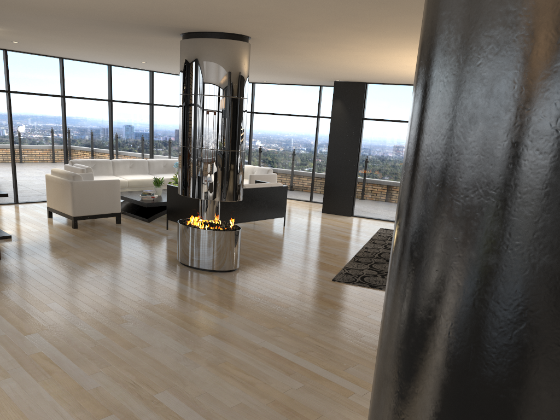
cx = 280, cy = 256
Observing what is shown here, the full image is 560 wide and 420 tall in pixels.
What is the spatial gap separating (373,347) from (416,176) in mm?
3409

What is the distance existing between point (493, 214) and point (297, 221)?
856cm

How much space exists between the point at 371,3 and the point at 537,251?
3.30m

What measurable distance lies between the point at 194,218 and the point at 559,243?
5.45 metres

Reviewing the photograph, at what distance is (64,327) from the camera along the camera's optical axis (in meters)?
4.18

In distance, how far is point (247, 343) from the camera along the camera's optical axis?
4.14 meters

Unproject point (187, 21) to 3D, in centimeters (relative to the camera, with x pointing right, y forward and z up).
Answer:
(-92, 478, 232)

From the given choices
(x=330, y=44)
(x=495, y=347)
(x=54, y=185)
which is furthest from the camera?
(x=54, y=185)

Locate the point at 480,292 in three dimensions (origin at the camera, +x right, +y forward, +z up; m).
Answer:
(0.39, 0.93, -0.07)

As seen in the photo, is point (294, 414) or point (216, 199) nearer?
point (294, 414)

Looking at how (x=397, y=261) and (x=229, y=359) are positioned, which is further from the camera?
(x=229, y=359)

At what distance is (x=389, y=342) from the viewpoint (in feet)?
3.70

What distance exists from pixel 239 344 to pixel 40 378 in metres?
1.52

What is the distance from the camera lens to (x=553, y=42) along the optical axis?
795mm

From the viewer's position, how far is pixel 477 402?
3.20ft

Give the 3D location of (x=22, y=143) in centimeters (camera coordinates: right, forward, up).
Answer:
(-483, 905, 212)

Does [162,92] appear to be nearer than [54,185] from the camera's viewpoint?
No

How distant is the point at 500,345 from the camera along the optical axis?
0.93 metres

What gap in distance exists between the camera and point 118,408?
10.2 feet

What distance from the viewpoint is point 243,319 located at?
464 centimetres

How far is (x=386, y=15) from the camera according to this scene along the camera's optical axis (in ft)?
12.9

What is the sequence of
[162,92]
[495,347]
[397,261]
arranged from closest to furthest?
1. [495,347]
2. [397,261]
3. [162,92]

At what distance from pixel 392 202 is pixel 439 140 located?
9.40 metres
